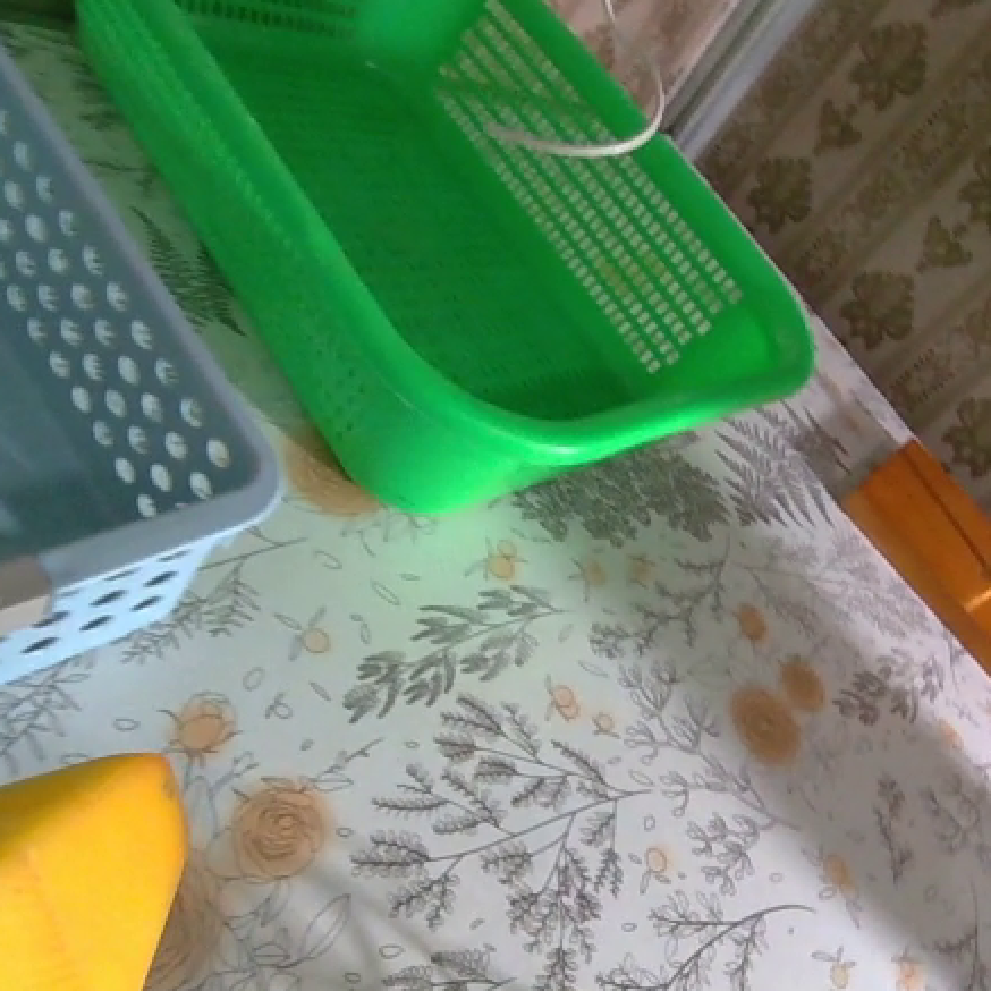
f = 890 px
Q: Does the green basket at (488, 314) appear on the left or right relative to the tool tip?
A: left
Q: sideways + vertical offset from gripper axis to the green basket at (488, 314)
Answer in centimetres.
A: left 6.4 centimeters, then down 5.8 centimeters
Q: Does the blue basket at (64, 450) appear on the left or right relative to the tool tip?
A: left
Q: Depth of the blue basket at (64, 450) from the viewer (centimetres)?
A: 28.9 centimeters
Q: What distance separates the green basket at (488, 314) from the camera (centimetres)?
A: 46.4 centimeters
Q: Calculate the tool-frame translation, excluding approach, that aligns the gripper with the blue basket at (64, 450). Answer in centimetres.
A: left 18.1 centimeters, then down 4.9 centimeters
